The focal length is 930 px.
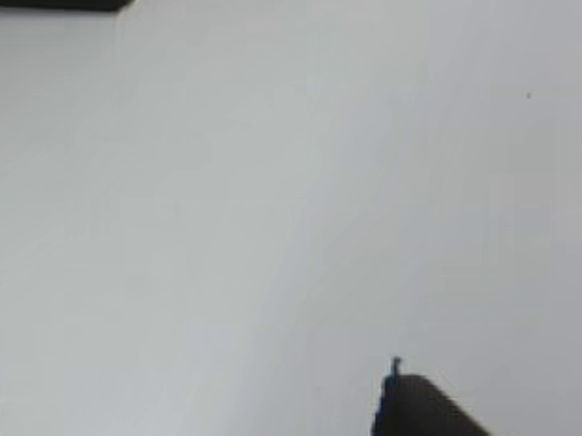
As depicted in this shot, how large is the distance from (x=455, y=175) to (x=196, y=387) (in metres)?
0.146

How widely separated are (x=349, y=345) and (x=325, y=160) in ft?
0.278

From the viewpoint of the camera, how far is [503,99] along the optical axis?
43.1cm

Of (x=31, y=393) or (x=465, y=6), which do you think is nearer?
(x=31, y=393)

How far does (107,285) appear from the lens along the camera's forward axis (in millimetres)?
396

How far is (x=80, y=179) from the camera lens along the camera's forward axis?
1.357 ft

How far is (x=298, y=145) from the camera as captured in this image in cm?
42.2

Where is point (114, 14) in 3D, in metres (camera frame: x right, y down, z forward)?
(-0.084, -0.098, 0.444)

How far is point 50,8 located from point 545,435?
291mm

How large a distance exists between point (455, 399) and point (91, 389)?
14.9 centimetres

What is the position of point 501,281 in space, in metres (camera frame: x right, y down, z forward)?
(0.087, 0.027, 0.401)

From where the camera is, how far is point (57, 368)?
1.257 ft

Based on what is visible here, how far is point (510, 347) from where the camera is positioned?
15.40 inches

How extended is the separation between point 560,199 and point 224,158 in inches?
5.71

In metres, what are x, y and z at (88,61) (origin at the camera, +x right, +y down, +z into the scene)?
(-0.095, -0.074, 0.435)

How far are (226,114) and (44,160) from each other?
0.281 feet

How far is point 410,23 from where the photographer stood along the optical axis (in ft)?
1.458

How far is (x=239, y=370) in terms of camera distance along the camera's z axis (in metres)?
0.385

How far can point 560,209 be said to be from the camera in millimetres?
413
